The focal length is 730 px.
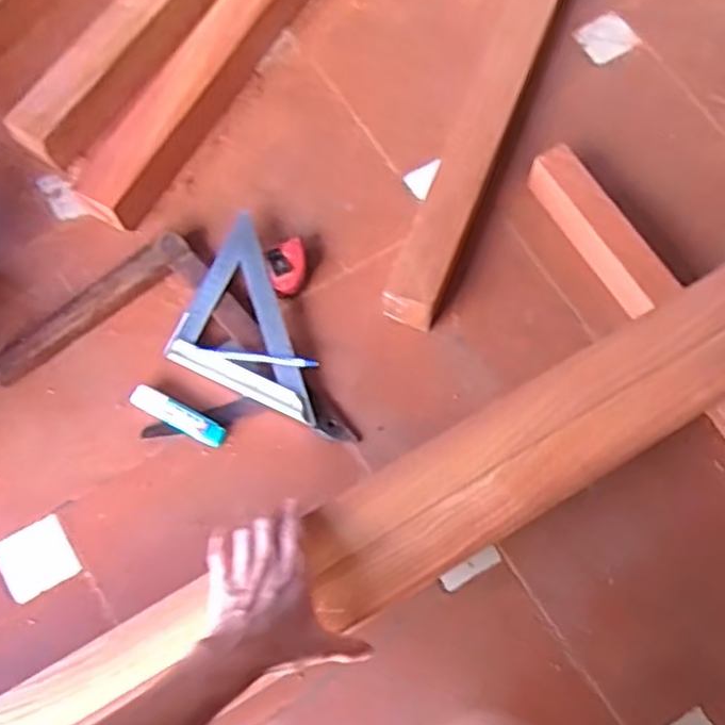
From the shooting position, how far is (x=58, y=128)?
3.082 feet

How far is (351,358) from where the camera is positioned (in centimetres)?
83.5

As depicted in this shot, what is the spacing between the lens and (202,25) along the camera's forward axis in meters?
0.981

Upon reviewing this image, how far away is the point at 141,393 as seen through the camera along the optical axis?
2.643 ft

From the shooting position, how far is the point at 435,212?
0.844 metres

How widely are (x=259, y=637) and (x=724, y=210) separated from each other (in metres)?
0.743

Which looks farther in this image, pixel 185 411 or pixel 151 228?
pixel 151 228

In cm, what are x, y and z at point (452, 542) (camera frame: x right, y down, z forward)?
(8.2, 16.4, 63.4)

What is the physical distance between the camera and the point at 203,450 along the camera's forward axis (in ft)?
2.602

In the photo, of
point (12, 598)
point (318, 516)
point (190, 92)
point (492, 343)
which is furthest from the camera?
point (190, 92)

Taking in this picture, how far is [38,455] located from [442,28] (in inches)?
27.87

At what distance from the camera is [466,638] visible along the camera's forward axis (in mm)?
704

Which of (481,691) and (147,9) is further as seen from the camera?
(147,9)

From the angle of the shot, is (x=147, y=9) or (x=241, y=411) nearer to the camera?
(x=241, y=411)

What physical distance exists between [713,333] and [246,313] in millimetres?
492

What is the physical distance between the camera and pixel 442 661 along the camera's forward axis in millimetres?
699

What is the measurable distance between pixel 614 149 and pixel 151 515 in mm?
699

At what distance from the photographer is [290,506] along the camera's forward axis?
25.87 inches

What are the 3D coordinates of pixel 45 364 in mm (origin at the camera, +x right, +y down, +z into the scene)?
(-341, 11, 837)

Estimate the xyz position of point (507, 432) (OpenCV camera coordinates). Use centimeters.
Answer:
(13.7, 7.0, 67.6)

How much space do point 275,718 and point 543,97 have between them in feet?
2.631

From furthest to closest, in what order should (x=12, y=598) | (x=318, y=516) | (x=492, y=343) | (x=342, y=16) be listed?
(x=342, y=16), (x=492, y=343), (x=12, y=598), (x=318, y=516)

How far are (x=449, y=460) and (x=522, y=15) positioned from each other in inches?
23.63
